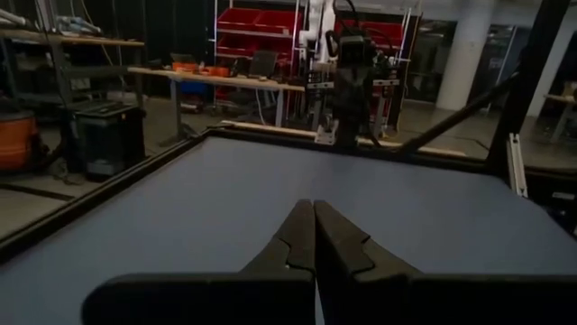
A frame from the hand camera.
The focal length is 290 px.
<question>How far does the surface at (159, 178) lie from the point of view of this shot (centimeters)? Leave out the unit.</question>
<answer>53.6</answer>
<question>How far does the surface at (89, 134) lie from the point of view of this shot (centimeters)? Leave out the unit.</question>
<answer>221.9</answer>
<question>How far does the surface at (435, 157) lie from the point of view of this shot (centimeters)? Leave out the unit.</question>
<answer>74.9</answer>
